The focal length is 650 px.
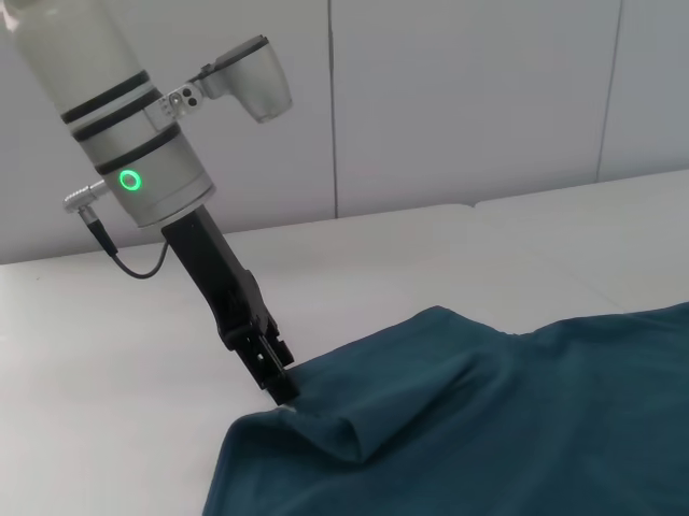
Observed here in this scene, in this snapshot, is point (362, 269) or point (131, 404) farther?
point (362, 269)

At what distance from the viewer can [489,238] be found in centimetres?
76.7

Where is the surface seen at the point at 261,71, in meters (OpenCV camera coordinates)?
(-0.055, -0.114, 0.397)

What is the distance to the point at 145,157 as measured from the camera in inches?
14.99

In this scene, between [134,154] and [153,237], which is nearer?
[134,154]

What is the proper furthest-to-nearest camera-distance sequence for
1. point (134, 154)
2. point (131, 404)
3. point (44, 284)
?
point (44, 284) > point (131, 404) > point (134, 154)

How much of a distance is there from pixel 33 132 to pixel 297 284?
33.1 cm

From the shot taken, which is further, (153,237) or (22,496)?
(153,237)

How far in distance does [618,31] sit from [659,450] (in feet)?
1.97

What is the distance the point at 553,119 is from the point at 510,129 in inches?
2.47

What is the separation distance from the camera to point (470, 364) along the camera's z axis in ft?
1.67

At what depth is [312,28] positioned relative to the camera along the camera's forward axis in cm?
73.4

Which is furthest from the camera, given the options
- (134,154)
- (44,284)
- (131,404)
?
(44,284)

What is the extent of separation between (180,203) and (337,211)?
0.46m

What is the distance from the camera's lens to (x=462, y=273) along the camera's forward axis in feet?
2.24

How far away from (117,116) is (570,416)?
14.04 inches

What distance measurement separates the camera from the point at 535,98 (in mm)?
854

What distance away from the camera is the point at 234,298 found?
43.3cm

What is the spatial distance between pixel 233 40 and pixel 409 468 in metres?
0.51

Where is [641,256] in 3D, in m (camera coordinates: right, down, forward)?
(0.311, -0.003, 0.707)

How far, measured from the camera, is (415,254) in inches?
28.80

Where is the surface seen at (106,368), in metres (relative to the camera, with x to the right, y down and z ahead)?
(-0.202, 0.090, 0.542)

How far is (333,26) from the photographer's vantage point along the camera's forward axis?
740 millimetres
